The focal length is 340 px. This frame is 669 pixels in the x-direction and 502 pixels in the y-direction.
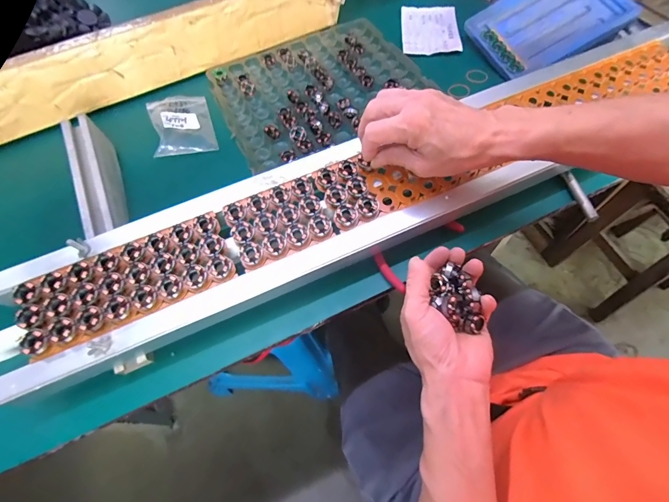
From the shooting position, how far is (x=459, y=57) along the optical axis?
579mm

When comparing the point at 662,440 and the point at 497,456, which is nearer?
the point at 662,440

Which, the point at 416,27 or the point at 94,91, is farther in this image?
the point at 416,27

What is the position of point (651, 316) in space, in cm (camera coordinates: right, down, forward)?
(98.7, 20.3, 104.0)

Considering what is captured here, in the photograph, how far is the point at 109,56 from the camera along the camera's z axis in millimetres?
522

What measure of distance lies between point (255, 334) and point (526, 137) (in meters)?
0.34

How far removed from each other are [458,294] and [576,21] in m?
0.52

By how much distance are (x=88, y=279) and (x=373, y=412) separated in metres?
0.43

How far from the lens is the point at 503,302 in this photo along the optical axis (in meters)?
0.57

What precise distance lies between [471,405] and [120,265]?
0.36m

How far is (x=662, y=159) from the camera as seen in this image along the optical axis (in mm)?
285

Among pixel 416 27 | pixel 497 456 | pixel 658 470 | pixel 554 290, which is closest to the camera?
pixel 658 470

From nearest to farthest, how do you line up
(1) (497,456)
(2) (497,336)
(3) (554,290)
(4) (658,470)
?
(4) (658,470), (1) (497,456), (2) (497,336), (3) (554,290)

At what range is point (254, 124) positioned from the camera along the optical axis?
1.757 ft

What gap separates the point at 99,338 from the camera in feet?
1.07

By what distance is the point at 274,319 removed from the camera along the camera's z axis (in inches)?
15.41

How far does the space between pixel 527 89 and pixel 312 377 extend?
30.06 inches

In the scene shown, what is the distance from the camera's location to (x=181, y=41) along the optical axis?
21.82 inches

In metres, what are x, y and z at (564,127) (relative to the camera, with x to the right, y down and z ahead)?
(0.204, -0.110, 0.303)

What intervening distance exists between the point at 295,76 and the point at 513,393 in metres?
0.58

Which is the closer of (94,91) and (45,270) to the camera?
(45,270)

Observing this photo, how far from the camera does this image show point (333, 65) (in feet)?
1.93

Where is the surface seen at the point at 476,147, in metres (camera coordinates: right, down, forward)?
(0.132, -0.096, 0.318)
